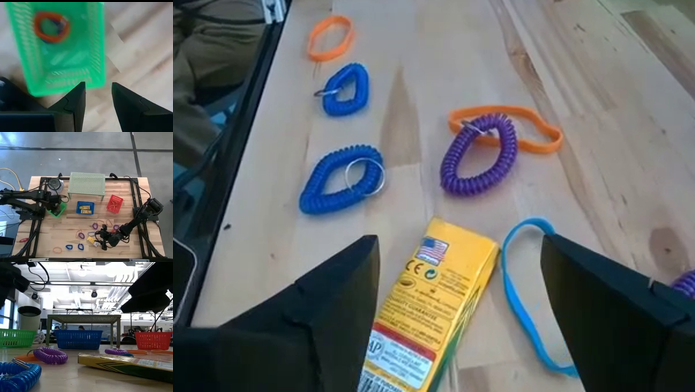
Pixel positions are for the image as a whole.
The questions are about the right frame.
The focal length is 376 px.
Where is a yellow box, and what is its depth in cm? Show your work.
Location: (431, 299)
Edge pixels: (387, 296), (461, 334)
Span in the image = sqrt((461 - 387)**2 + (334 - 296)**2) = 83 px
Physical span ~ 3.8 cm
Distance = focal length * physical span / span in the image = 376 * 3.8 / 83 = 17.2 cm
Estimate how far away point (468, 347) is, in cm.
16.9
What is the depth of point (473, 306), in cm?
17.6
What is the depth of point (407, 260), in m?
0.201
